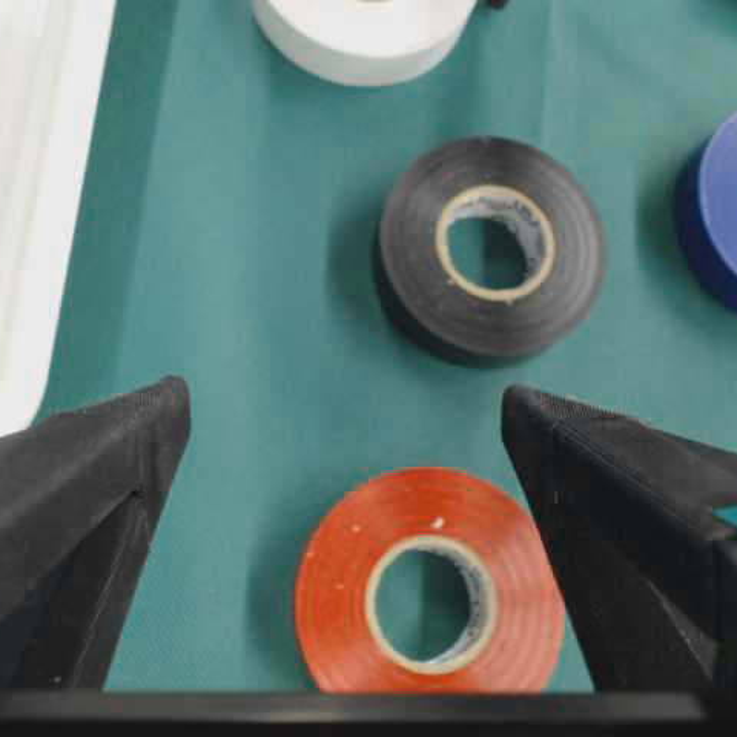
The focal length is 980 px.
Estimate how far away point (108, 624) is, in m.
0.13
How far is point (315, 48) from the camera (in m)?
0.30
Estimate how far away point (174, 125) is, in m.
0.30
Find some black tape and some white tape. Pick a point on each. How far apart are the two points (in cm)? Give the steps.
Black tape: pixel (461, 180), depth ≈ 29.5 cm
White tape: pixel (349, 42), depth ≈ 30.1 cm
Offset in the image plane ≈ 5.5 cm
Depth offset = 30.1 − 29.5 = 0.6 cm
Total distance = √(offset in the image plane² + depth offset²) = √(5.5² + 0.6²) = 5.5 cm
